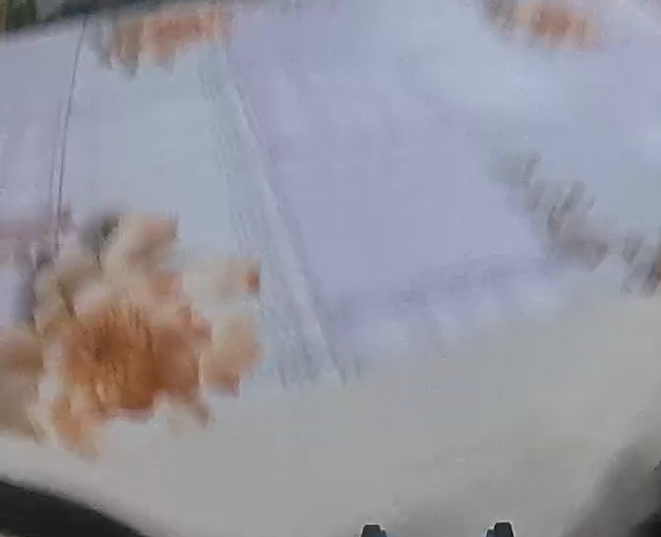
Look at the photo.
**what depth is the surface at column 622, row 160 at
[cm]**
28.4 cm

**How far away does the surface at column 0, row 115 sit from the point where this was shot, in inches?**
12.6 in

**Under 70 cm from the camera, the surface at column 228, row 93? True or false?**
true

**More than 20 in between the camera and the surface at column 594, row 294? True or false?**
false

